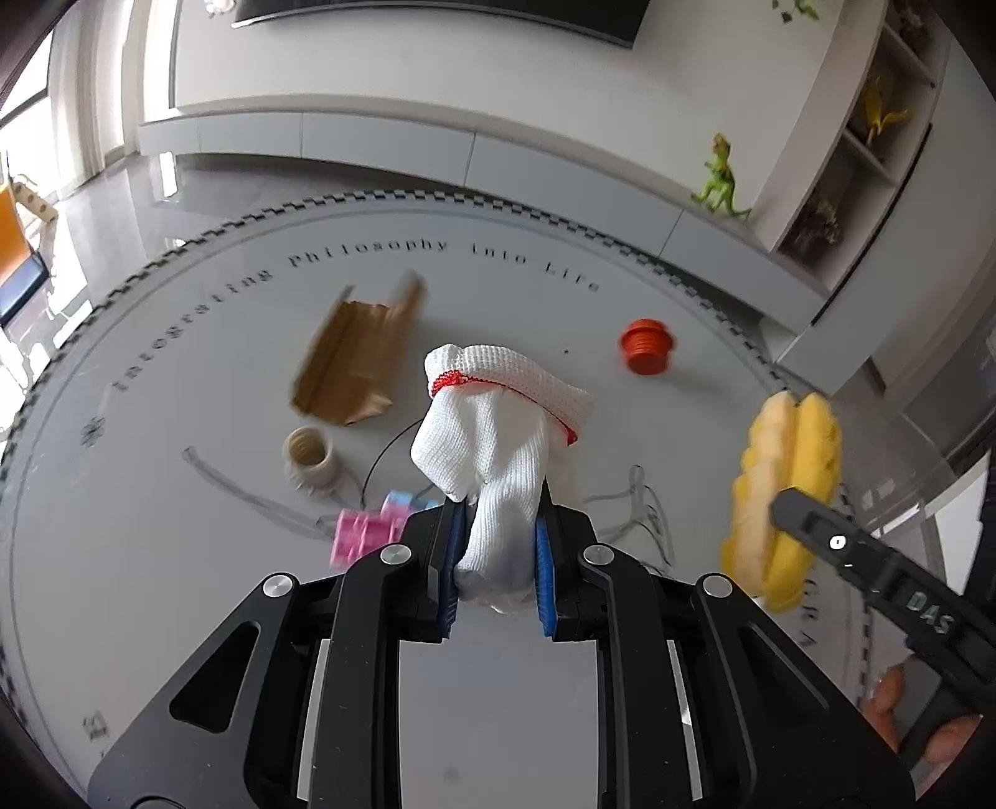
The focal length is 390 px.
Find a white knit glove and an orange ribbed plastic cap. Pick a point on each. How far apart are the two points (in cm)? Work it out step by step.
White knit glove: pixel (498, 430), depth ~ 10.8 cm
Orange ribbed plastic cap: pixel (646, 346), depth ~ 27.5 cm
Gap across the image ~ 12.1 cm
Depth gap = 27.5 - 10.8 = 16.7 cm
Total distance = sqrt(gap across the image**2 + depth gap**2) = sqrt(12.1**2 + 16.7**2) = 20.6 cm
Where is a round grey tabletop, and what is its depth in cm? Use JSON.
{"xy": [187, 561], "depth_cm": 13.3}
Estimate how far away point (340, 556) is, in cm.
13.9
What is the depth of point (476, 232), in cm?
37.4
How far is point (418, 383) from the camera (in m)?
0.238
